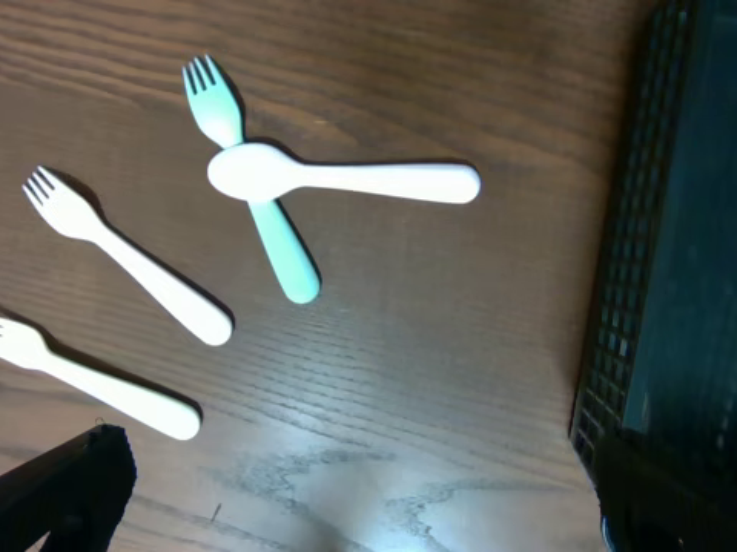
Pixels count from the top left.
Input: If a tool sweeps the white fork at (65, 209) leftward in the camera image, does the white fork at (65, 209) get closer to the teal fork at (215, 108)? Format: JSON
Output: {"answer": "no"}
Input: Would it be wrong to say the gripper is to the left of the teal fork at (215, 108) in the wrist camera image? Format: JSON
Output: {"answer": "yes"}
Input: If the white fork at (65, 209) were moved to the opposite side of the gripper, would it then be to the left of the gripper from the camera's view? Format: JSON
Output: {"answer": "no"}
